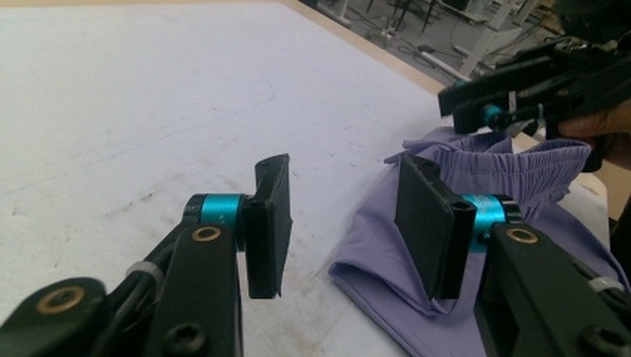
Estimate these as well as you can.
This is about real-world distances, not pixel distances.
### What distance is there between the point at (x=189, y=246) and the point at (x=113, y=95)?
The actual distance between the point at (x=189, y=246) and the point at (x=113, y=95) is close to 0.216m.

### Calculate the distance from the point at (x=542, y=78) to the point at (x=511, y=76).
distance from the point at (x=542, y=78) to the point at (x=511, y=76) is roughly 0.023m

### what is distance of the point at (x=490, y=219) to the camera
The distance between the lens and the point at (x=490, y=219) is 0.080m.

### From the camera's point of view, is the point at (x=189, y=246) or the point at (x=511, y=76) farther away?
Comparing the point at (x=511, y=76) with the point at (x=189, y=246), the object at greater depth is the point at (x=511, y=76).

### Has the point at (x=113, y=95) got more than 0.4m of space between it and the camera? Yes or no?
no

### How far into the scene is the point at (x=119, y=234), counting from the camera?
In this image, the depth of the point at (x=119, y=234) is roughly 0.160m.

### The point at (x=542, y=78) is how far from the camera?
The point at (x=542, y=78) lies at roughly 0.255m from the camera.

